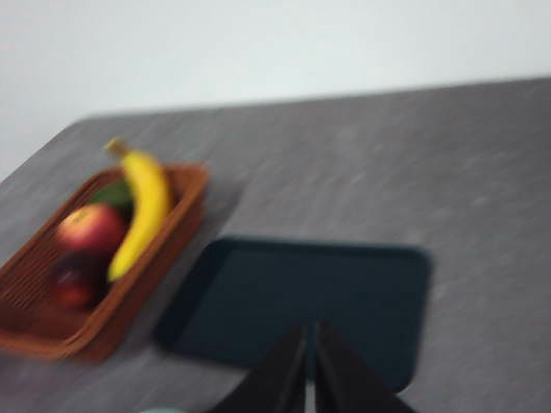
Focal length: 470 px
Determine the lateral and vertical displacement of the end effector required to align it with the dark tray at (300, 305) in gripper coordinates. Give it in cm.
left: 0.8 centimetres / down: 17.4 centimetres

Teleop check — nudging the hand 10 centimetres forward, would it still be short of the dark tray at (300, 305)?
yep

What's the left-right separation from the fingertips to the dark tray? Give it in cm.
left: 0.8 centimetres

